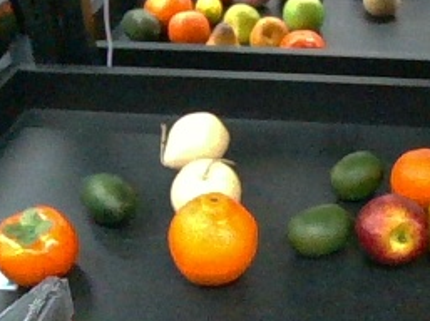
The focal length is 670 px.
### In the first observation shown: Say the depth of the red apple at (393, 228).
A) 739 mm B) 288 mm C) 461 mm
A) 739 mm

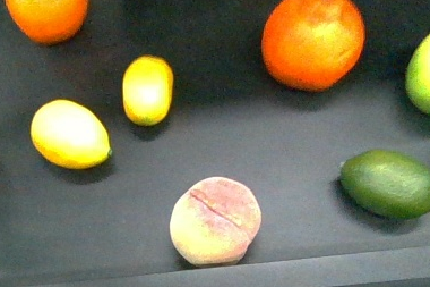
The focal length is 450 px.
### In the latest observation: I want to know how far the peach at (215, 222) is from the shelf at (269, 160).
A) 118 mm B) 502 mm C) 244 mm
A) 118 mm

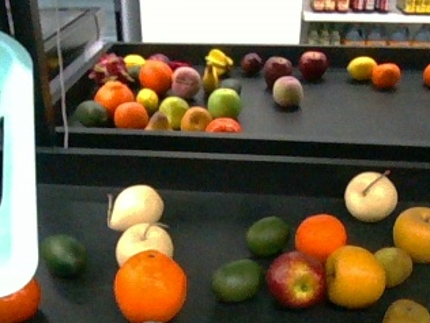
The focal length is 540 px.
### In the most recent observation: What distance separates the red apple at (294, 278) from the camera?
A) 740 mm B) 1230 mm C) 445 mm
A) 740 mm

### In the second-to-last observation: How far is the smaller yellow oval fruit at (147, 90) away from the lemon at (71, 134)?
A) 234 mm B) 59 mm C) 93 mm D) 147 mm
C) 93 mm

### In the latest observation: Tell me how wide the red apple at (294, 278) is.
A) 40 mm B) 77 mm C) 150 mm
B) 77 mm

